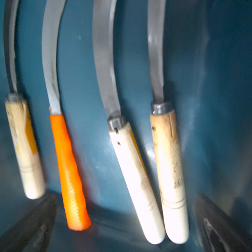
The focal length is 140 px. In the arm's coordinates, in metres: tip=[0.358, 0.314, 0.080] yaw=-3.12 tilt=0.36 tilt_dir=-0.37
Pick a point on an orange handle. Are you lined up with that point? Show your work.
Orange handle: pixel (70, 174)
Going straight down, the gripper lands at: (135, 171)
Error right in the image ≈ -0.080 m
Error up in the image ≈ -0.028 m
Image right, in the arm's axes = (cos(yaw), sin(yaw)) = (cos(-3.12), sin(-3.12)) = (-1.000, -0.022)
Image up, in the arm's axes = (-sin(yaw), cos(yaw)) = (0.022, -1.000)
Move = error right × image right + error up × image up = -0.080 × (-1.000, -0.022) + (-0.028) × (0.022, -1.000) = (0.079, 0.030) m
New position = tip + move = (0.358, 0.314) + (0.079, 0.030) = (0.437, 0.344) m
Distance to move = √(0.079² + 0.030²) = 0.085 m
Lined up (within 0.02 m)? 0.085 ≥ 0.02, so no
